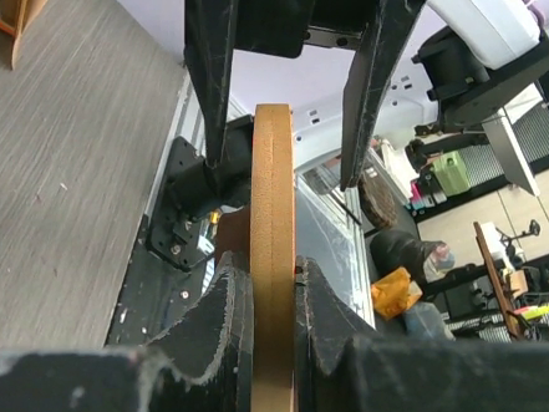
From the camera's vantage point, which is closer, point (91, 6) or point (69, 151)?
point (69, 151)

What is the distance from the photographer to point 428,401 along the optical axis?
0.032m

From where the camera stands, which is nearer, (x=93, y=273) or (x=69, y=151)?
(x=93, y=273)

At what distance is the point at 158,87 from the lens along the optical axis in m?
0.712

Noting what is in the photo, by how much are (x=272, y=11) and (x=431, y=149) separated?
4.530 feet

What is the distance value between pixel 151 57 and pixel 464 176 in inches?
185.50

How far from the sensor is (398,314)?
362.8 cm

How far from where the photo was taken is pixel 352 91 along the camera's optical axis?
221mm

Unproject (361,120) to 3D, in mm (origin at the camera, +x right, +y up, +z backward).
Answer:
(37, 36, -204)

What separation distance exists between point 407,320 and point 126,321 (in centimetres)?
340.0

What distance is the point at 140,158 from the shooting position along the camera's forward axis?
610 millimetres

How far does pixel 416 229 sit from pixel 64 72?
484.8 cm

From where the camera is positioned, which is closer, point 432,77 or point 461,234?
point 432,77

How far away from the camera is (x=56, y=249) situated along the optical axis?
45.5cm

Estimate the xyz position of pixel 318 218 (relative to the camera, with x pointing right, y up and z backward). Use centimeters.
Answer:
(8.8, -2.5, -98.7)

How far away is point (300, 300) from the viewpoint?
0.103 metres

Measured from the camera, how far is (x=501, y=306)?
2.888 m

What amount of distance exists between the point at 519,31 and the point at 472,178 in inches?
191.14

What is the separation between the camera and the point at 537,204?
413.0 centimetres

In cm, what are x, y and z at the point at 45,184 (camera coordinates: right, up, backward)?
(-22.1, 2.0, -47.4)

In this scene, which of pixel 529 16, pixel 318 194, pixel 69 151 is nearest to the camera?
pixel 529 16

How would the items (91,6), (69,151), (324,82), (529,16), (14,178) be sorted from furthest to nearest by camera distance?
(324,82), (91,6), (69,151), (14,178), (529,16)

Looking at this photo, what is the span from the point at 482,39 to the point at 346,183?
281mm
